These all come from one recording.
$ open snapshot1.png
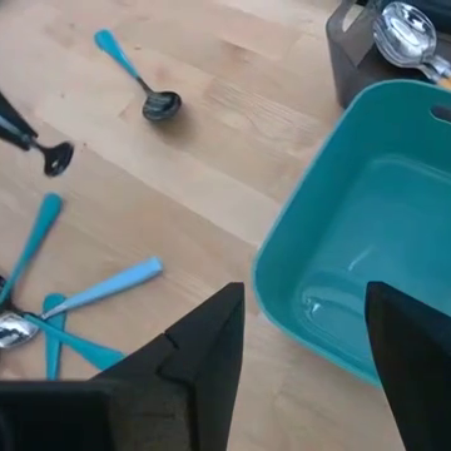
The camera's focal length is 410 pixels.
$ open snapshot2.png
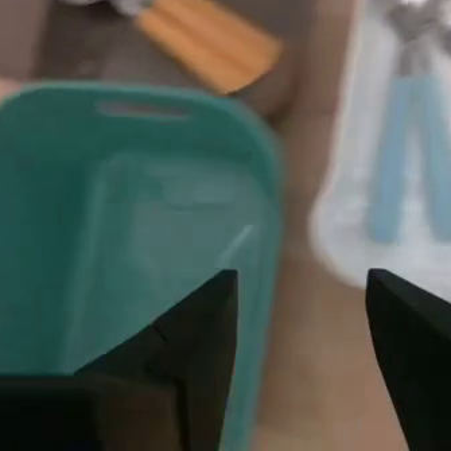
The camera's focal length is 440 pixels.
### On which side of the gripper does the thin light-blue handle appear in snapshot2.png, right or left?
Right.

